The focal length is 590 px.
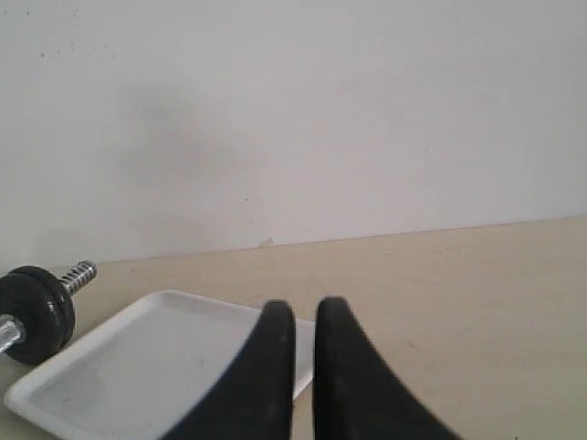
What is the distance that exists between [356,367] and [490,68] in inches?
22.54

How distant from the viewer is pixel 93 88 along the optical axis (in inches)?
27.02

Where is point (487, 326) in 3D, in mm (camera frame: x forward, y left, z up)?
(505, -165, -90)

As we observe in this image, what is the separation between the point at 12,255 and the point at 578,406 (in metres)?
0.720

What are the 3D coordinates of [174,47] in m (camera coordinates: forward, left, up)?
(0.645, 0.131, 0.191)

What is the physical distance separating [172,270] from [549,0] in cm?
52.4

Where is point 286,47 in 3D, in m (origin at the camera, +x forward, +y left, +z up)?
(0.623, 0.007, 0.186)

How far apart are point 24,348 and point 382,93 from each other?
444 millimetres

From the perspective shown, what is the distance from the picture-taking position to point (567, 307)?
506 millimetres

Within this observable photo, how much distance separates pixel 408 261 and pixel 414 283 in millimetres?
51

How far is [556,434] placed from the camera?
0.382 metres

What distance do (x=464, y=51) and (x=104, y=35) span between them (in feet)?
1.287

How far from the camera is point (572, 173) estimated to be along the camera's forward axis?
635 mm

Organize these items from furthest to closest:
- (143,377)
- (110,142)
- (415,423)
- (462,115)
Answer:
(110,142) > (462,115) > (143,377) > (415,423)

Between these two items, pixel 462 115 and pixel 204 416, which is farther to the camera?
pixel 462 115

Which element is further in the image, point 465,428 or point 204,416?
point 465,428

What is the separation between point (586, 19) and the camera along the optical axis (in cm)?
56.0

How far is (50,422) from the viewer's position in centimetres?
50.7

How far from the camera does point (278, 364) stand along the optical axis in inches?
3.58

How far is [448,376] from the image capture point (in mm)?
455

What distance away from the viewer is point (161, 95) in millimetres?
676

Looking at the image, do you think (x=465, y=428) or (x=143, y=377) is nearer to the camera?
(x=465, y=428)

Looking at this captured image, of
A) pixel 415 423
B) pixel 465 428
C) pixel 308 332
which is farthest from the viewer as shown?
pixel 465 428
